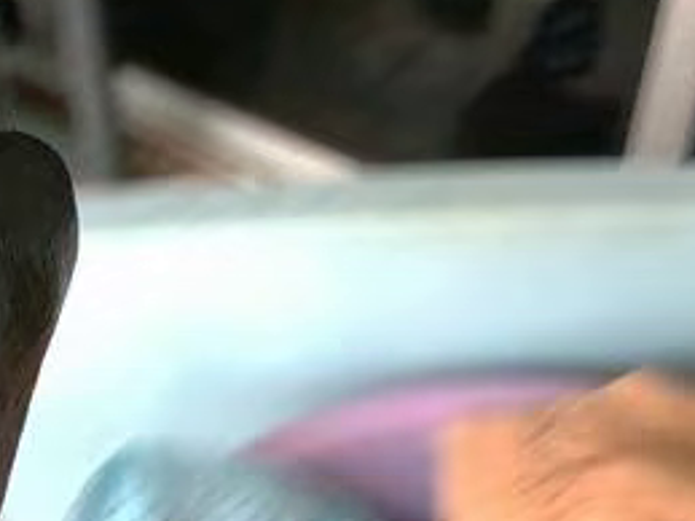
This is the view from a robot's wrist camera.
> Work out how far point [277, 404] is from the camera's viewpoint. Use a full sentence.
The camera is separated from point [277, 404] by 40.4 cm.
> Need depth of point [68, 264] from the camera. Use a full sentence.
From where the picture was taken, point [68, 264] is about 10.5 cm away.
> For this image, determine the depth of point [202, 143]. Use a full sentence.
The distance from the camera to point [202, 143] is 124.7 cm.
